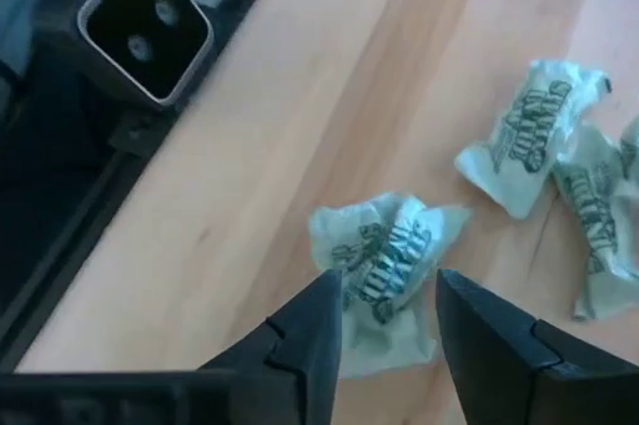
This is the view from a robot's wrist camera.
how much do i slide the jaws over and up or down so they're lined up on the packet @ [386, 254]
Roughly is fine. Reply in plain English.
Move 3 mm to the left and 8 mm up to align with the packet @ [386, 254].

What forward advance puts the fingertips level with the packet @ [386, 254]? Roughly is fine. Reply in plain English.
7 mm or so.

